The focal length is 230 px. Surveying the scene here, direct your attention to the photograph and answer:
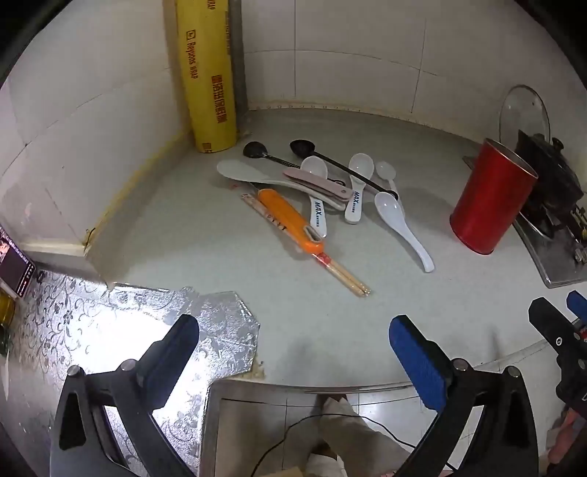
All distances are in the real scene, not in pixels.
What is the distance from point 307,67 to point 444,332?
0.549 metres

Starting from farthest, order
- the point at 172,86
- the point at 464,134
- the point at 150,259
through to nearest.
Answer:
the point at 464,134, the point at 172,86, the point at 150,259

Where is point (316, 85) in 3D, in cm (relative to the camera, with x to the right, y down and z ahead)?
(5.7, -38.8, 41.8)

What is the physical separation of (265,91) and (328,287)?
486mm

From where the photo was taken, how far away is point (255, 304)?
7.63 inches

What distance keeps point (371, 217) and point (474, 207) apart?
0.141 meters

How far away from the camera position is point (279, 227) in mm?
249

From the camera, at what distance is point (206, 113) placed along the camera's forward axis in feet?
1.062

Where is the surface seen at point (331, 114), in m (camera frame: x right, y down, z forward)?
(0.093, -0.326, 0.459)

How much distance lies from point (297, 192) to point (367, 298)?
6.69 inches

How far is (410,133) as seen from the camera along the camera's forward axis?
0.462 metres

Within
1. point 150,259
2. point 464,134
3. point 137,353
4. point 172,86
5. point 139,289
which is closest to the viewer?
point 137,353

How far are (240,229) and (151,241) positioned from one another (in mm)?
117

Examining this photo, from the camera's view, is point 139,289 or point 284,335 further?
point 139,289

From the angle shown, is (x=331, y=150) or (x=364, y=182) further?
(x=331, y=150)

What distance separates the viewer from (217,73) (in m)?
0.275

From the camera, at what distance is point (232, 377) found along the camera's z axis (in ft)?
0.499

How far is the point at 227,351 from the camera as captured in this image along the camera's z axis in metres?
0.165

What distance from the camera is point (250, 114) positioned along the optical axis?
47.0 centimetres

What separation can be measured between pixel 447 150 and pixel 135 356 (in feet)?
2.318

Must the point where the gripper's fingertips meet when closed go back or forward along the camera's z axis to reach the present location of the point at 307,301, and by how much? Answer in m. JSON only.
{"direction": "forward", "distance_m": 0.065}

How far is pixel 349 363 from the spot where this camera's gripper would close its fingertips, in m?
0.076

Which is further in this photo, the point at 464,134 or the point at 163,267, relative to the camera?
the point at 464,134

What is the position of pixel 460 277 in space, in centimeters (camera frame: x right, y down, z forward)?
(19.5, 3.0, 20.7)

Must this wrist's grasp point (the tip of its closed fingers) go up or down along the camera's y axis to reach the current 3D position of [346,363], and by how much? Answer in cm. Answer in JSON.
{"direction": "down", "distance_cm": 5.4}

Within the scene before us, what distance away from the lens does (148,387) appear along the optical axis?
0.054 meters

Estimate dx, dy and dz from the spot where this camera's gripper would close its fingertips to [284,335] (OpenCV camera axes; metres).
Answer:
(-0.006, 0.033, 0.046)
